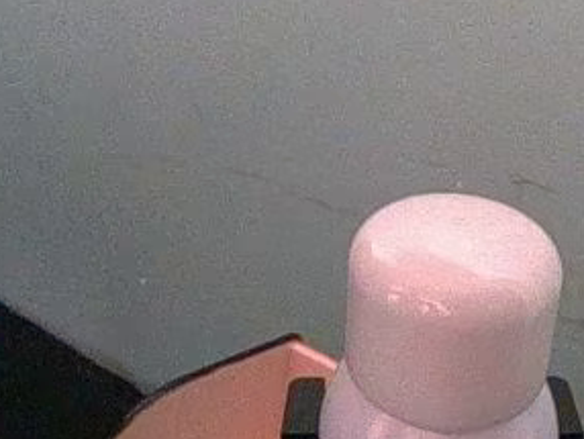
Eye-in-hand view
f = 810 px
Give me the range from the camera to the point located at [450, 370].
The point located at [450, 370] is at a depth of 0.117 metres.

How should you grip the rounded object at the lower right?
Close on its sides gently and evenly, since its surface looks smooth and could slip.

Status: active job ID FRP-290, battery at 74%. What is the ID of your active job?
The active job ID is FRP-290.

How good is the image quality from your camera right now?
The image is grainy and soft, with little fine detail.

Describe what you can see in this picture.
A smooth, pale pink object with a rounded top stands at the lower right in front of a plain grey surface, with a salmon-coloured shape and dark areas along the bottom.

How much extra distance from the camera does the spot at pixel [166, 360] have compared with the spot at pixel [442, 403]?
Behind the spot at pixel [442, 403], at a greater camera distance, sits the spot at pixel [166, 360], by 0.469 metres.

From where this photo was taken, how far away is the spot at pixel [372, 409]?
The picture puts the spot at pixel [372, 409] at a depth of 0.130 metres.

If you measured straight from the point located at [450, 370] to the spot at pixel [201, 103] with a ruler, what would you get?
The point located at [450, 370] and the spot at pixel [201, 103] are 0.415 metres apart.

